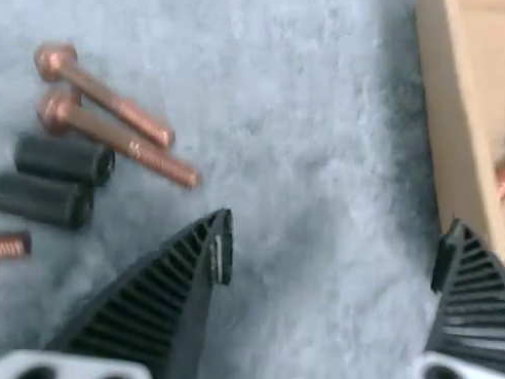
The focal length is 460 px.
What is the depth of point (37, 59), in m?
0.202
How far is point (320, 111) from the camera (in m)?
0.205
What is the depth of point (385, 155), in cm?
19.4
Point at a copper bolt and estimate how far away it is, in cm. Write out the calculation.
Location: (55, 59)
Edge pixels: (36, 50), (152, 116)
Span in pixels = sqrt((152 - 36)^2 + (116 - 50)^2) = 133 px
Real span ≈ 6.0 cm
Depth = focal length * real span / span in pixels = 460 * 6.0 / 133 = 20.8 cm
